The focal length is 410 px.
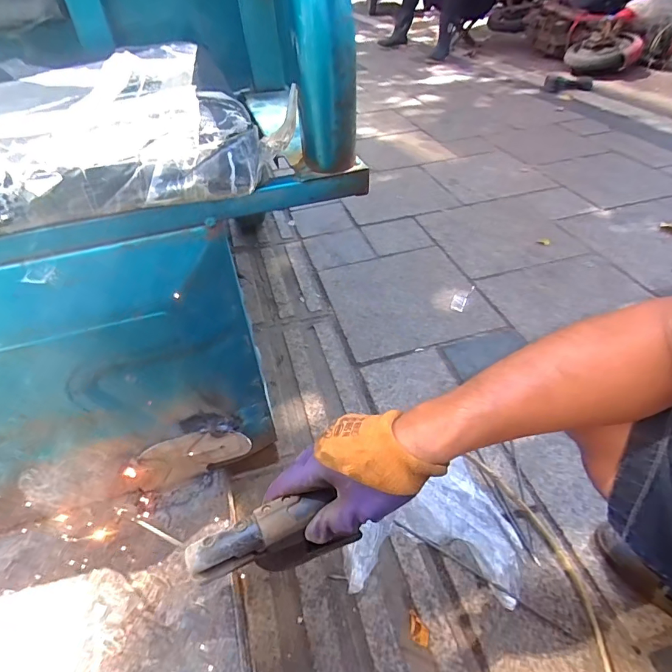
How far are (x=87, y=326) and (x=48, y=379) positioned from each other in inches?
2.72

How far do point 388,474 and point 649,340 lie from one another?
9.32 inches

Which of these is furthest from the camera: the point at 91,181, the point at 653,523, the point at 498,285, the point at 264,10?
the point at 498,285

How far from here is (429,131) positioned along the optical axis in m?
2.058

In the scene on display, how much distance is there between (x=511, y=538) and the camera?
2.242 ft

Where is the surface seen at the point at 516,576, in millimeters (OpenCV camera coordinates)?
(275, 367, 642)

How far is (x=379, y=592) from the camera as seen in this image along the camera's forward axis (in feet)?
2.096

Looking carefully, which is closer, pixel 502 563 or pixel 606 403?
pixel 606 403

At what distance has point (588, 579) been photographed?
636mm

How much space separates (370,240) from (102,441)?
3.604 feet

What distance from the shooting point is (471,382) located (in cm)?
37.1

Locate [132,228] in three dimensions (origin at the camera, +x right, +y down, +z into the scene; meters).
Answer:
(-0.151, -0.080, 0.304)

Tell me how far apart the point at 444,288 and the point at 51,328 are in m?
1.015

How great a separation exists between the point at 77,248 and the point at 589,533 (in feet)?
2.649

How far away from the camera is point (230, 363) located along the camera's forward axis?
0.414 meters

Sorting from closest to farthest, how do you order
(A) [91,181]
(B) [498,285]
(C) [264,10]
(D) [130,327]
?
1. (A) [91,181]
2. (D) [130,327]
3. (C) [264,10]
4. (B) [498,285]

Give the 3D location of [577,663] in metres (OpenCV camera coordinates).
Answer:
(0.323, 0.438, 0.567)

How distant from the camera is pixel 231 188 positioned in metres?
0.298

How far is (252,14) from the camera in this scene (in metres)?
0.468

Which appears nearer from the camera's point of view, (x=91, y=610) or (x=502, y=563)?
(x=91, y=610)

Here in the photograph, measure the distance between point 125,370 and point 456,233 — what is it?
1228 millimetres

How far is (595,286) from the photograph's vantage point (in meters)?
1.130

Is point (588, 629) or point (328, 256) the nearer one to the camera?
point (588, 629)
